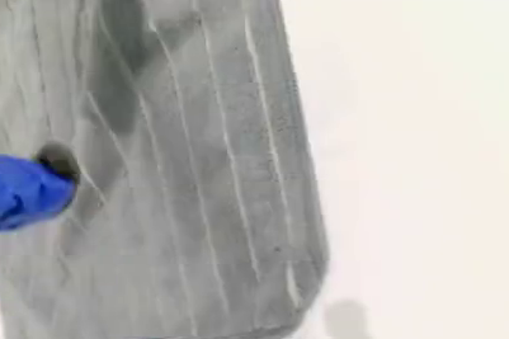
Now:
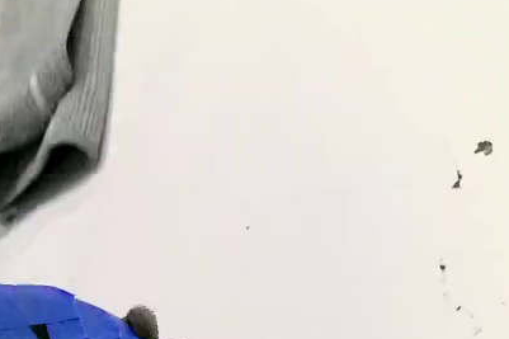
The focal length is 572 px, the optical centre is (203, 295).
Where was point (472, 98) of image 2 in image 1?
out of view
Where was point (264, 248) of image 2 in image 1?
out of view
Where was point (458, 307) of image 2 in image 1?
out of view
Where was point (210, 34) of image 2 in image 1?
out of view
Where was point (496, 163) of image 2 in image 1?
out of view
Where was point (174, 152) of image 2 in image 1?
out of view
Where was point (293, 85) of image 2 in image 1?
out of view
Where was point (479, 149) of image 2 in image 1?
out of view
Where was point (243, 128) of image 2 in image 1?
out of view
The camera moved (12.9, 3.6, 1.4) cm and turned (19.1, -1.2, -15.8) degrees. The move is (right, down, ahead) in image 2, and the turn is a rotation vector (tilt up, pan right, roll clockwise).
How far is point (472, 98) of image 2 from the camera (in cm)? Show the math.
Match in image 1: out of view, so can't triangulate
Depth by eye ≈ 14.1 cm
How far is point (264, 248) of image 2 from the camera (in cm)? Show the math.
Match in image 1: out of view, so can't triangulate
Depth by eye ≈ 17.0 cm
